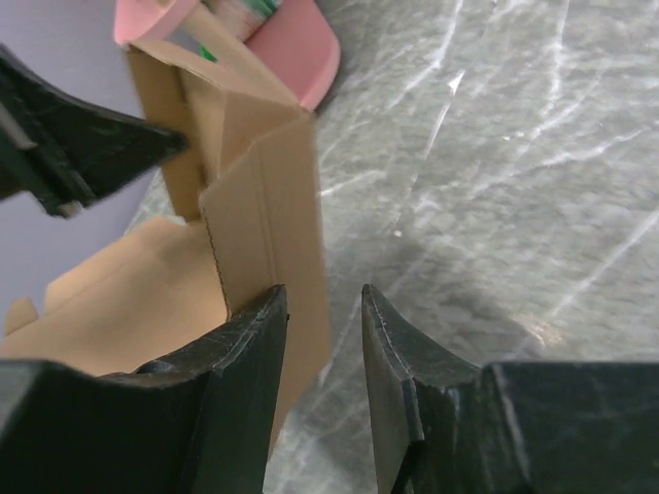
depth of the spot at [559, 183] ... 29.9 centimetres
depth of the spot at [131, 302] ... 29.2 centimetres
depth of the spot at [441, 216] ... 34.7 centimetres
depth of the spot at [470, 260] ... 31.8 centimetres
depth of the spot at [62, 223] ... 65.0 centimetres
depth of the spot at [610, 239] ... 26.7 centimetres
